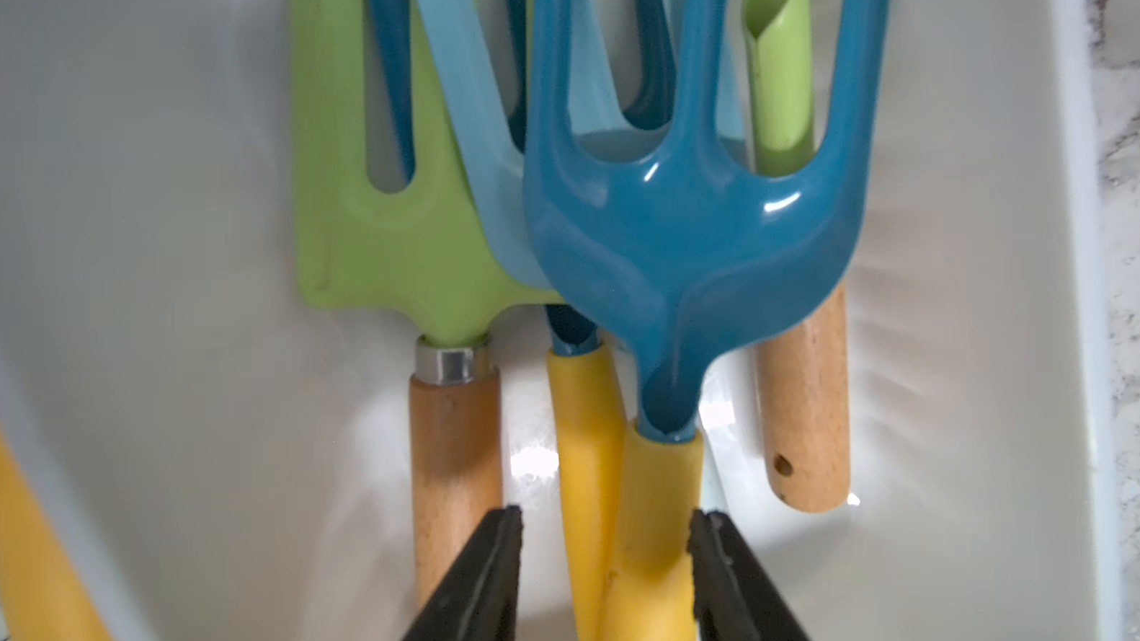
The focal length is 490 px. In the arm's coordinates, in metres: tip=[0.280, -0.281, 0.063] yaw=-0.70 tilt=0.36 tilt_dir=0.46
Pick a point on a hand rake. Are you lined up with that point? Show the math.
Hand rake: at (683, 237)
Where the gripper would land: (589, 469)
Error right in the image ≈ 0.015 m
Error up in the image ≈ 0.053 m
Image right, in the arm's axes = (cos(yaw), sin(yaw)) = (cos(-0.70), sin(-0.70)) = (0.765, -0.644)
Image up, in the arm's axes = (-sin(yaw), cos(yaw)) = (0.644, 0.765)
Move = error right · image right + error up · image up = 0.015 · (0.765, -0.644) + 0.053 · (0.644, 0.765) = (0.046, 0.031) m
Target = tip + move = (0.280, -0.281) + (0.046, 0.031) = (0.326, -0.250) m
Length of the move = √(0.046² + 0.031²) = 0.055 m
Lined up (within 0.02 m)? 0.055 ≥ 0.02, so no
